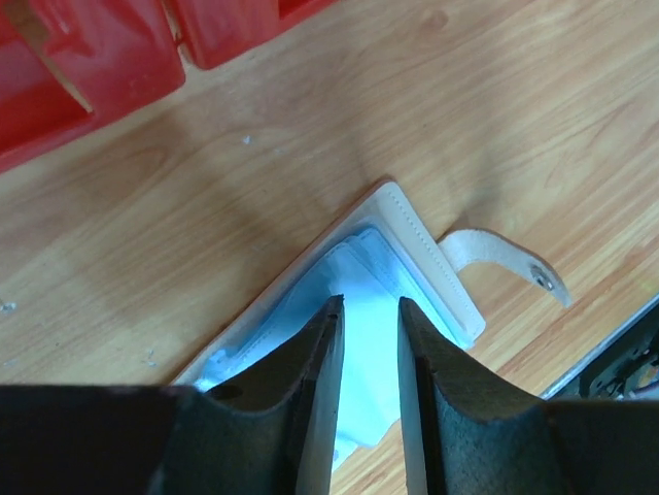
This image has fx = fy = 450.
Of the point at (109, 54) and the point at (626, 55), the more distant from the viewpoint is the point at (626, 55).
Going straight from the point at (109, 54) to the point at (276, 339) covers 10.0 centimeters.
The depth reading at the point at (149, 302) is 12.8 centimeters.
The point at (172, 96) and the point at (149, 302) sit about 5.6 centimeters from each other.
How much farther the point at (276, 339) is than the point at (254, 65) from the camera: 3.8 centimeters.
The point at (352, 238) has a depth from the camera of 14.6 centimeters.
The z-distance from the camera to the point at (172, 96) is 10.5 centimeters.
